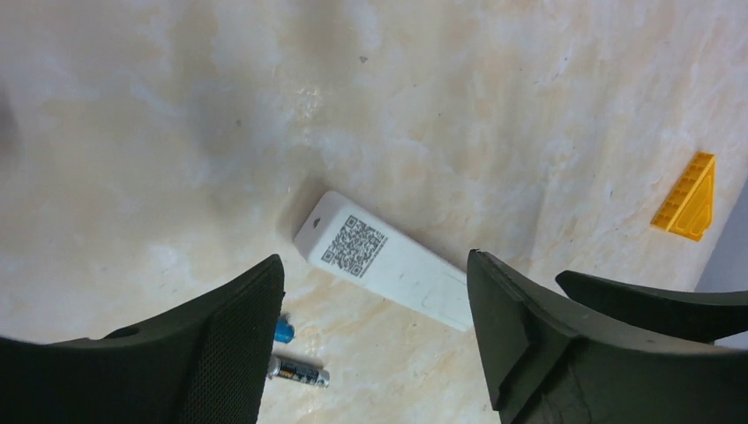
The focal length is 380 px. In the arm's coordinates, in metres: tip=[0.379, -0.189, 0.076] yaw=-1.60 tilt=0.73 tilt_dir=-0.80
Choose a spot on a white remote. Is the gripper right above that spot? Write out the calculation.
White remote: at (347, 242)
Where the gripper would land: (337, 228)
Gap right in the picture ~ 0.005 m
Gap up in the picture ~ -0.008 m
Picture right, in the arm's axes = (cos(yaw), sin(yaw)) = (cos(-1.60), sin(-1.60)) = (-0.029, -1.000)
Picture up, in the arm's axes = (-sin(yaw), cos(yaw)) = (1.000, -0.029)
Move = gap right * picture right + gap up * picture up = 0.005 * (-0.029, -1.000) + (-0.008) * (1.000, -0.029) = (-0.008, -0.005) m
New position = tip + move = (0.379, -0.189) + (-0.008, -0.005) = (0.371, -0.194) m
Distance to move = sqrt((-0.008)**2 + (-0.005)**2) = 0.009 m
Lined up (within 0.02 m)? 0.009 < 0.02, so yes
